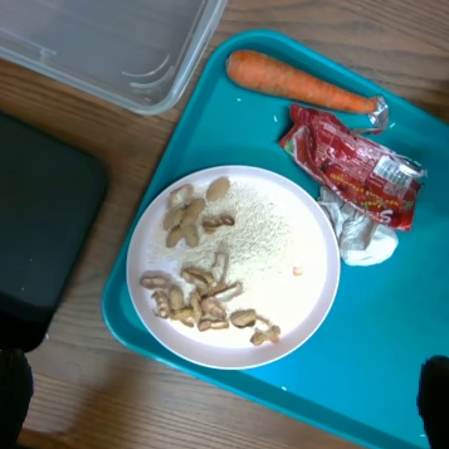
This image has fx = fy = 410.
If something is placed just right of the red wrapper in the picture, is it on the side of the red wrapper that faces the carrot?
No.
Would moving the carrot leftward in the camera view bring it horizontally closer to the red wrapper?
No.
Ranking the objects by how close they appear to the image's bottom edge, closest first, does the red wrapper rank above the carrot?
Yes.
